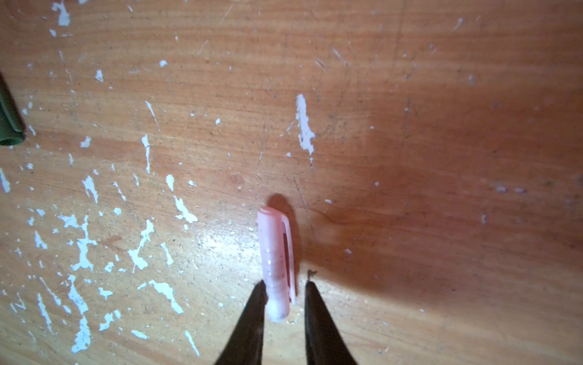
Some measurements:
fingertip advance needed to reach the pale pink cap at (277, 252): 0.7 inches
